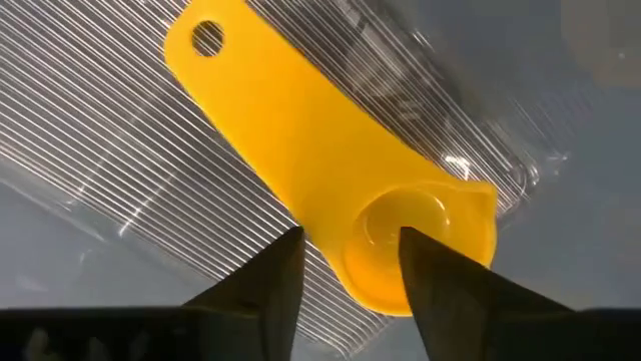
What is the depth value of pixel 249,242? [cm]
14.8 centimeters
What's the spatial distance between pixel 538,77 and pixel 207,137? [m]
0.134 meters
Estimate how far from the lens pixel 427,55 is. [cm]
12.2 centimeters
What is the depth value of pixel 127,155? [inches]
5.0 inches
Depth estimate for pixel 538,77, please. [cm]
12.9 centimeters
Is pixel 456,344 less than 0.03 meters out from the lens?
no
